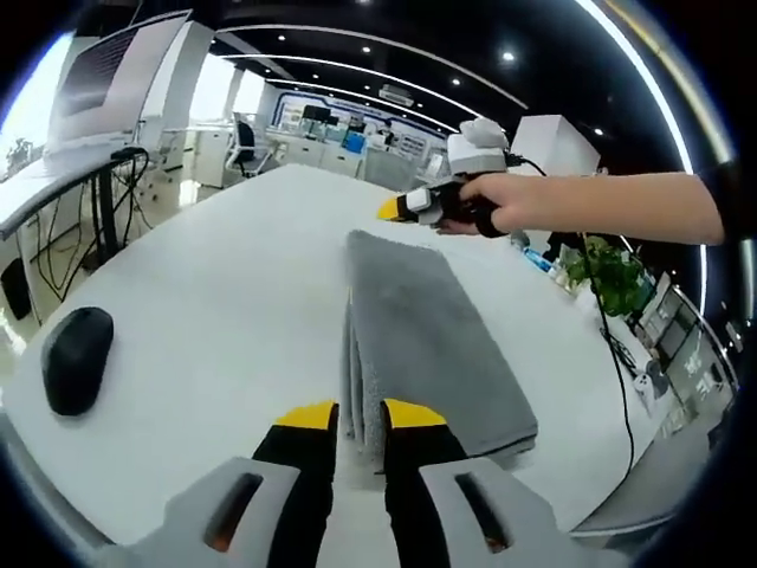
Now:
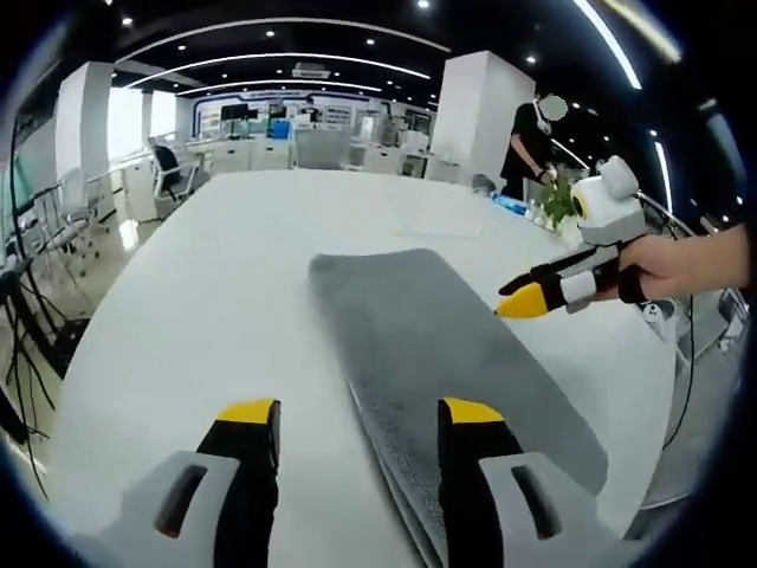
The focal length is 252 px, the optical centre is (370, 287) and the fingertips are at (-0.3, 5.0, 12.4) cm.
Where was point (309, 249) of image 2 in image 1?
[351, 227]
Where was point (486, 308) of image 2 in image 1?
[474, 311]
